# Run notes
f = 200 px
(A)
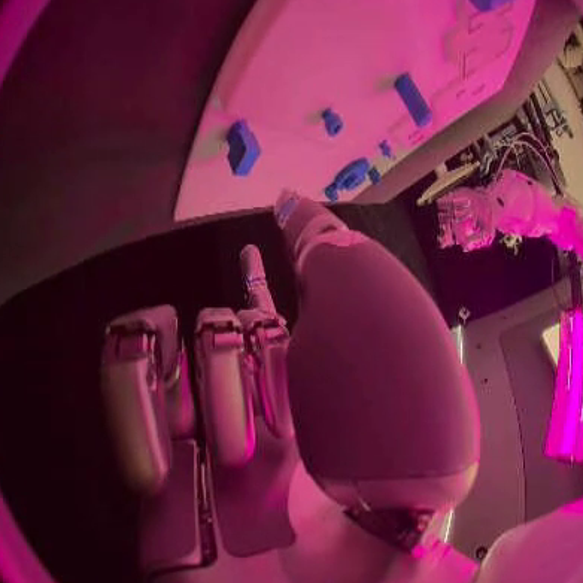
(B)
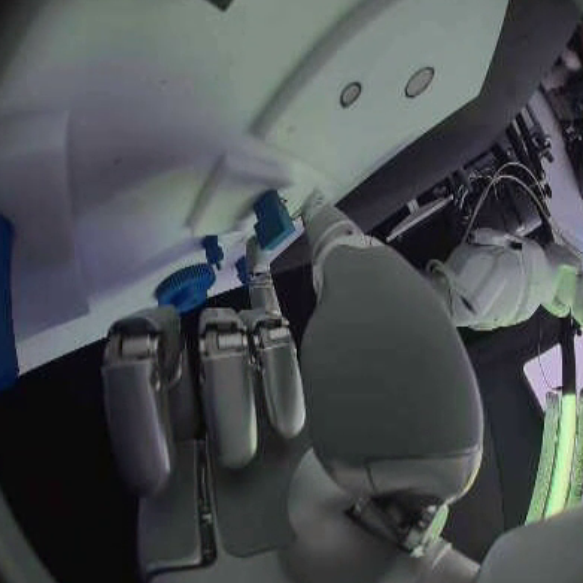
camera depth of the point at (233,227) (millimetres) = 139
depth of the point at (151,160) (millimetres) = 65
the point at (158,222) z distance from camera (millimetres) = 99
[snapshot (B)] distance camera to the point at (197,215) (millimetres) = 108
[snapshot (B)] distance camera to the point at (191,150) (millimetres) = 74
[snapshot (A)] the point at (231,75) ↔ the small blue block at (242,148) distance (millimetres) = 39
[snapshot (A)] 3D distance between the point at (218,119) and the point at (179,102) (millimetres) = 28
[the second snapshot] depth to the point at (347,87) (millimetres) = 72
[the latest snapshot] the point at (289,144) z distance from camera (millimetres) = 94
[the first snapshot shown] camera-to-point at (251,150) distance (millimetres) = 115
